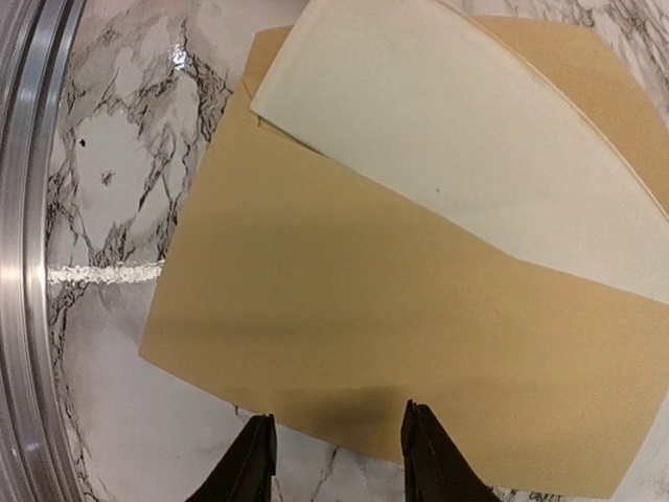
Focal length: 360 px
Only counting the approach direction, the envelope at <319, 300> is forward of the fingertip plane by 3 cm.
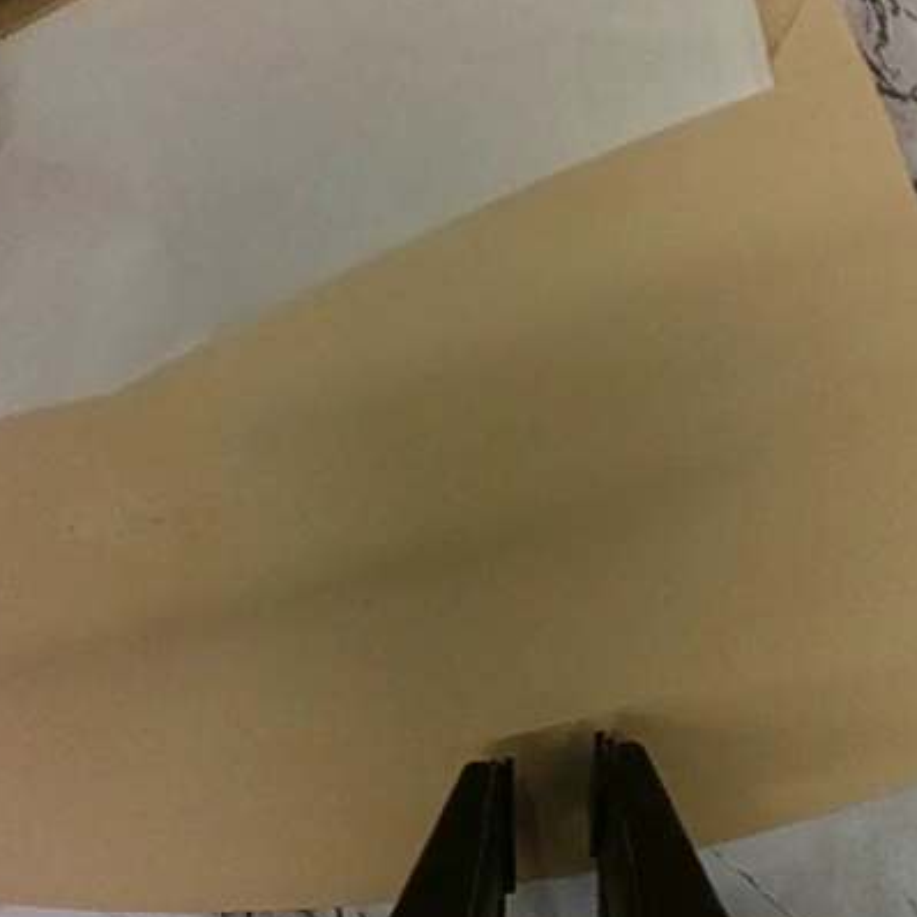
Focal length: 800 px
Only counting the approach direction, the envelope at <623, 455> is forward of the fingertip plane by 2 cm.
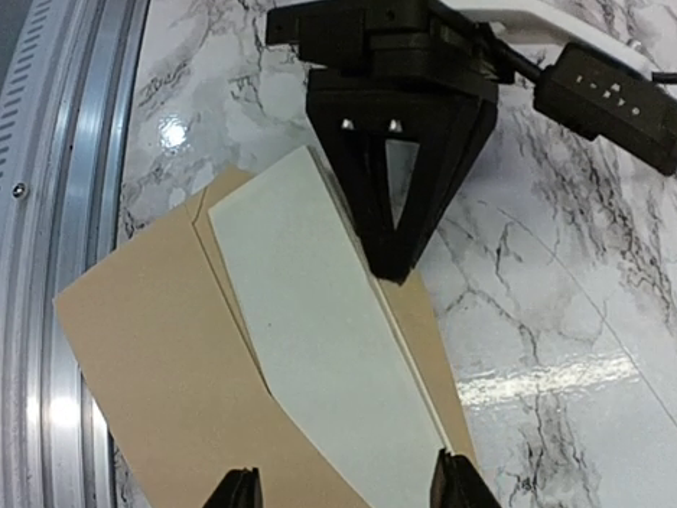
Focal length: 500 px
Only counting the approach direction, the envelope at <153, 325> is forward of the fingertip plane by 13 cm.
